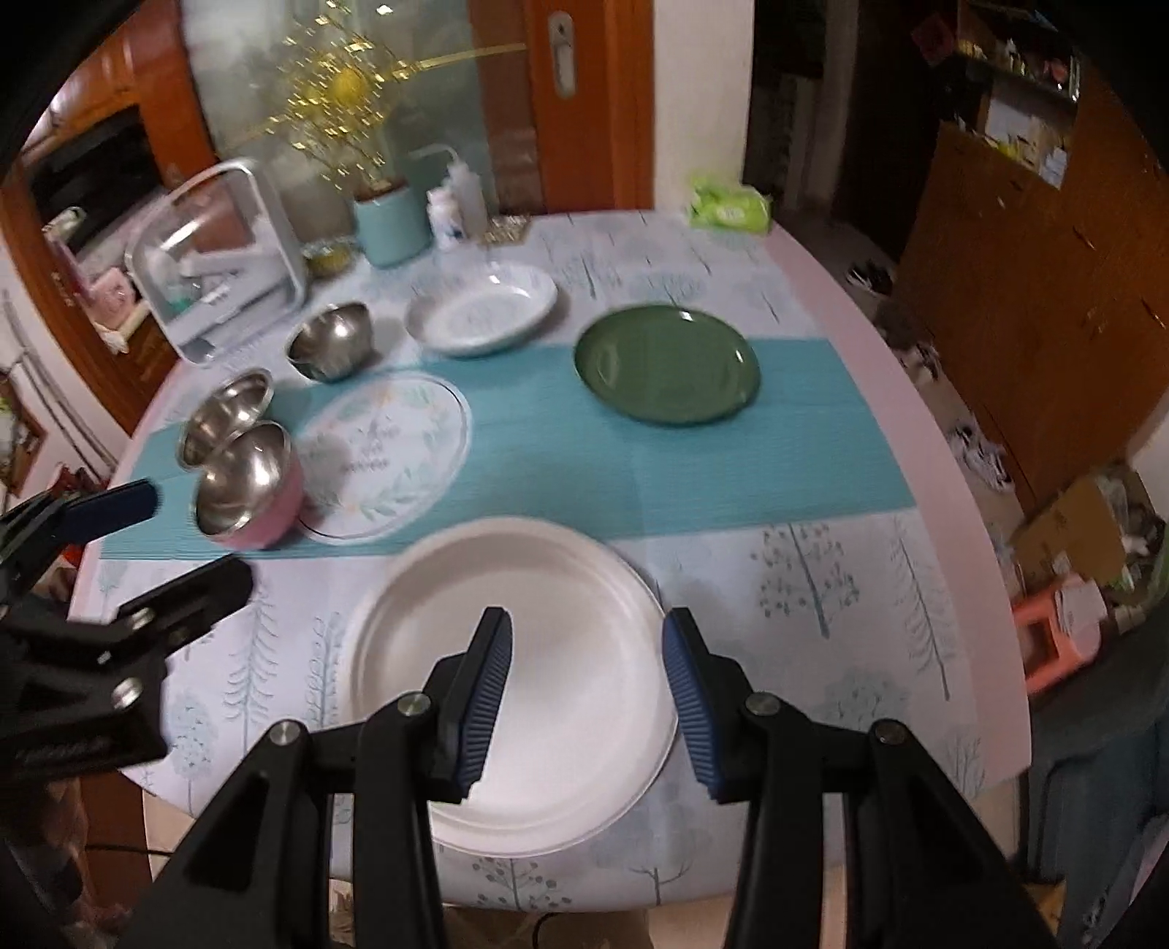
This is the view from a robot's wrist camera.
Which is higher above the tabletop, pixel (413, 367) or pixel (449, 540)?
Pixel (449, 540).
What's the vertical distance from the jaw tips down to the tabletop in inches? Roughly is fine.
6 inches.
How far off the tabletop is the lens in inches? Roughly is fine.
11 inches.
